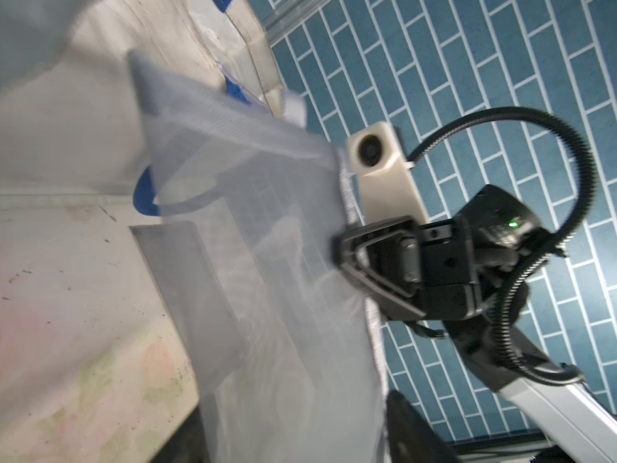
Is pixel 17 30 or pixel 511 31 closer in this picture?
pixel 17 30

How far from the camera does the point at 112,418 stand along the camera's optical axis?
0.23m

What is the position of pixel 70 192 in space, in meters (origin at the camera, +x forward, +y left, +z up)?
(0.264, 0.245, 0.037)

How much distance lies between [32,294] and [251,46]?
0.35 m

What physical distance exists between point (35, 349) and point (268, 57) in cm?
39.4

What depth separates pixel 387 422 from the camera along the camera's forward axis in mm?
81

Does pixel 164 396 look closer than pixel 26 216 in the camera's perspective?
No

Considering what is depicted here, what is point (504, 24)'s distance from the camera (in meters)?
0.49

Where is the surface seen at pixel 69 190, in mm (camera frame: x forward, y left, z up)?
(257, 239, 38)

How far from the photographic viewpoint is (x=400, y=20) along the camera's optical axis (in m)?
0.52

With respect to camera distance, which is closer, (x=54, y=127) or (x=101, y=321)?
(x=54, y=127)

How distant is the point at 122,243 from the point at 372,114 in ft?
1.64

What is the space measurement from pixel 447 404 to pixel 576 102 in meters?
0.64

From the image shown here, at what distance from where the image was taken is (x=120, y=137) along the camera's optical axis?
200 millimetres

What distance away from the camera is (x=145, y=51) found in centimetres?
15.0

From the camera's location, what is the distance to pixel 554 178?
501 millimetres

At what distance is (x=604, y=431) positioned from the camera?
0.799ft
